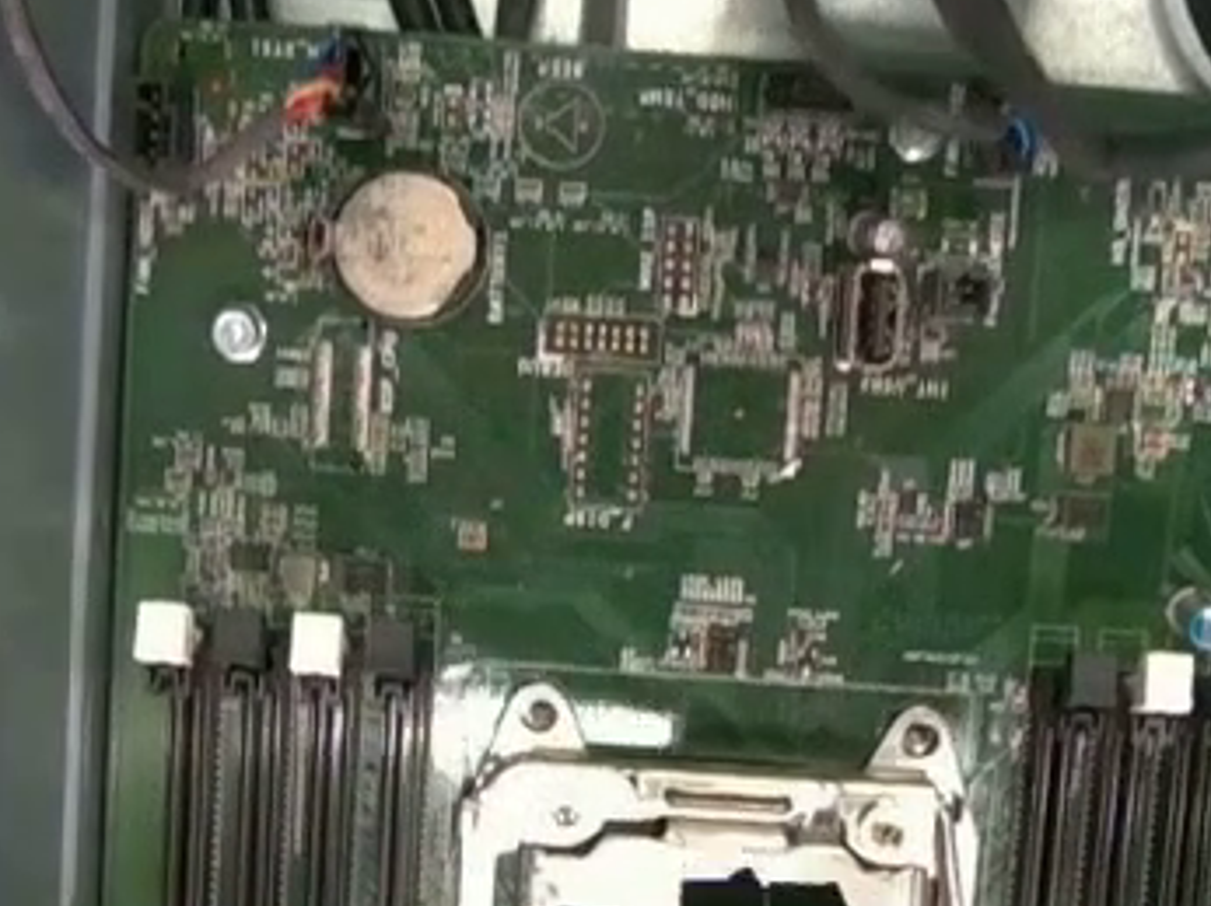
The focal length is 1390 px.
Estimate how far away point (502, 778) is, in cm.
20.1
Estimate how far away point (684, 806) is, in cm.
20.0
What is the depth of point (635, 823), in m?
0.200
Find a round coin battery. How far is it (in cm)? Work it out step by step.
Location: (407, 250)
Edge pixels: (353, 192), (459, 298)
Size in the image = sqrt((459 - 353)**2 + (298 - 192)**2) = 150 px
Real size ~ 2.1 cm
Depth = focal length * real size / size in the image = 1390 * 2.1 / 150 = 19.5 cm
